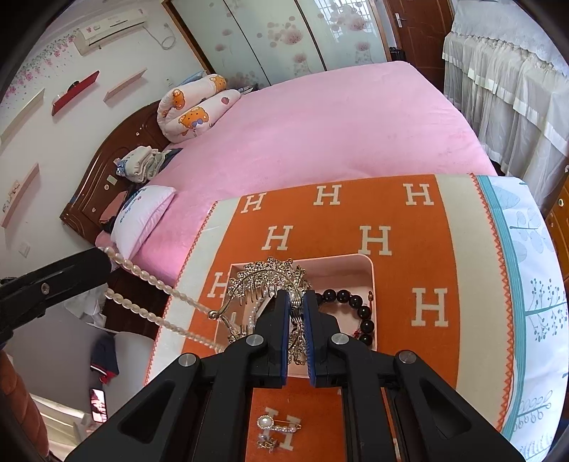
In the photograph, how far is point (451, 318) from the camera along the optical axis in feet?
0.598

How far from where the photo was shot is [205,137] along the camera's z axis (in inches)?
49.85

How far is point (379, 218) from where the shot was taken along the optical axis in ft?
0.945

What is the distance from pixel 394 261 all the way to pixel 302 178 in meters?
0.426

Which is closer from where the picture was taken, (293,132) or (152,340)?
(152,340)

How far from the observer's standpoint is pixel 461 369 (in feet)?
0.481

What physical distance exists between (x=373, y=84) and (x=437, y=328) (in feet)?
4.005

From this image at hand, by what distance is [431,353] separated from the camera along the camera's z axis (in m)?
0.173

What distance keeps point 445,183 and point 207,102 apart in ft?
5.749

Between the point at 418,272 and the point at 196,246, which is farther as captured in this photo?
the point at 196,246

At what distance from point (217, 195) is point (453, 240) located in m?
0.719

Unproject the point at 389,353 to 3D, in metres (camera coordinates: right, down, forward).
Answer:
(0.099, 0.114, 0.192)

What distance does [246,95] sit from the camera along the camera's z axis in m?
1.628

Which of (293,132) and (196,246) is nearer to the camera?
(196,246)

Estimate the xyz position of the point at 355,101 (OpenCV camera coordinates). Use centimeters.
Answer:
(27.7, -64.6, 80.4)

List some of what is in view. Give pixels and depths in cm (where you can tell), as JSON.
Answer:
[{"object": "gold rhinestone hair comb", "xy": [267, 277], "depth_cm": 14.1}, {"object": "pink jewelry box", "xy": [368, 274]}, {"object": "pearl brooch", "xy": [277, 423], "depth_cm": 18.4}, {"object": "pearl necklace", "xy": [149, 281]}, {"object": "black bead bracelet", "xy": [350, 302]}]

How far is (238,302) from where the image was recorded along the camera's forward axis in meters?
0.144

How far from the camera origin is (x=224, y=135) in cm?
110.8
